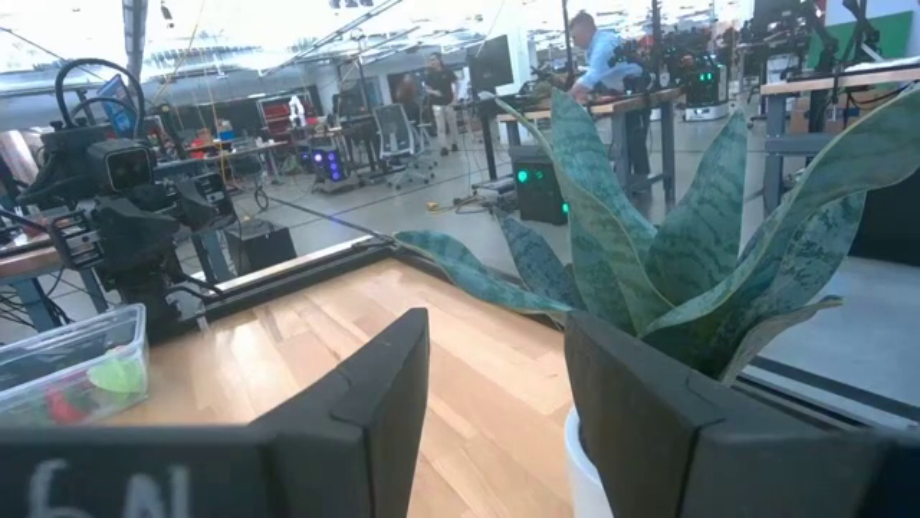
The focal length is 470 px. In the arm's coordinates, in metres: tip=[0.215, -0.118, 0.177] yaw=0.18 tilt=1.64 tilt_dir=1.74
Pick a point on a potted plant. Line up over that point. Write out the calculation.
Potted plant: at (705, 300)
Spot straight below the gripper: below the image
Offset right in the image ≈ 0.068 m
Offset up in the image ≈ 0.044 m
Image right, in the arm's axes = (cos(yaw), sin(yaw)) = (cos(0.18), sin(0.18)) = (0.984, 0.179)
Image up, in the arm's axes = (-sin(yaw), cos(yaw)) = (-0.179, 0.984)
Move = offset right · image right + offset up · image up = 0.068 · (0.984, 0.179) + 0.044 · (-0.179, 0.984) = (0.059, 0.055) m
Goal = tip + move = (0.215, -0.118) + (0.059, 0.055) = (0.274, -0.063) m
Length of the move = √(0.059² + 0.055²) = 0.081 m
Lined up before the move (within 0.02 m)? 0.081 ≥ 0.02, so no
